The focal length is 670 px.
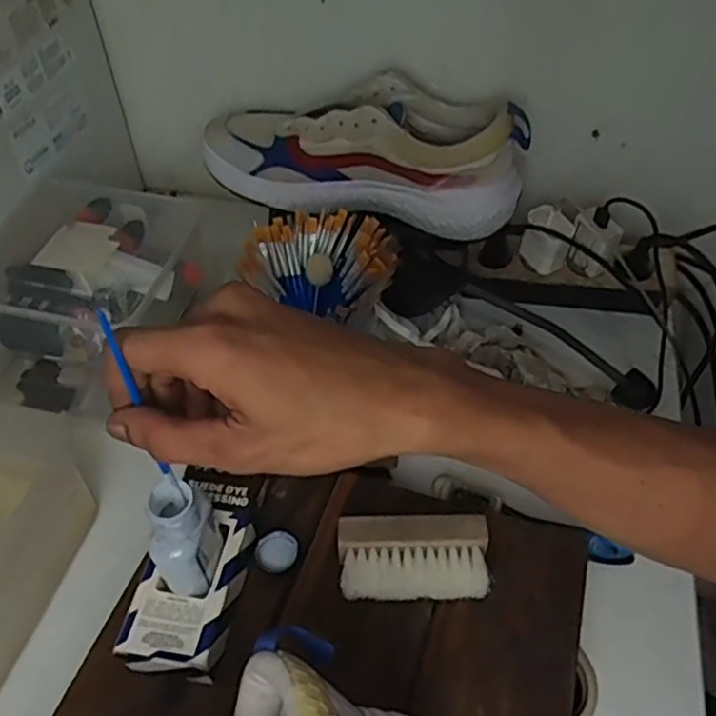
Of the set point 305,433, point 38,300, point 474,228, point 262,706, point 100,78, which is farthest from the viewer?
point 100,78

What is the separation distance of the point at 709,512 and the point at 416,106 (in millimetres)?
431

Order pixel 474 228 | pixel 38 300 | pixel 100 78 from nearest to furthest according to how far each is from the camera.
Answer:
1. pixel 38 300
2. pixel 474 228
3. pixel 100 78

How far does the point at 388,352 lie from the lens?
0.965 feet

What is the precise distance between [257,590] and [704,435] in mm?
280

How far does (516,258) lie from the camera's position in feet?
2.092

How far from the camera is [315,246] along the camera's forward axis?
53.9cm

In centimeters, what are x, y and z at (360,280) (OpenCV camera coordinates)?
(0.2, -5.7, 49.4)

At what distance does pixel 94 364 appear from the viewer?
568 mm

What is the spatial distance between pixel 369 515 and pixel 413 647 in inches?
3.30

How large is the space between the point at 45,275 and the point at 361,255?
10.29 inches

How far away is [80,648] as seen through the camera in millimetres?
453

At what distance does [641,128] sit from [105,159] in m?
0.539

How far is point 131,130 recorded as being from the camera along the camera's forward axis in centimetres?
74.9

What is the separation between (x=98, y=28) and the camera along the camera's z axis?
66.5 cm

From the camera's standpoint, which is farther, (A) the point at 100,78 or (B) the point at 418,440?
(A) the point at 100,78

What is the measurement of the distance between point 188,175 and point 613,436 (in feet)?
2.020

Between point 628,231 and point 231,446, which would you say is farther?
point 628,231

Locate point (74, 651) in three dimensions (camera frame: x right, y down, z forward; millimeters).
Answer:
(-192, 199, 453)

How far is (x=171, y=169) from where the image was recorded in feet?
2.550

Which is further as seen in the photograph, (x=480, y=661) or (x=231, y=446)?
(x=480, y=661)

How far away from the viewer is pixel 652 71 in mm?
507

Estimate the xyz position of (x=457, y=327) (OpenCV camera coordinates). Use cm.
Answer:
(9.4, -2.9, 62.8)
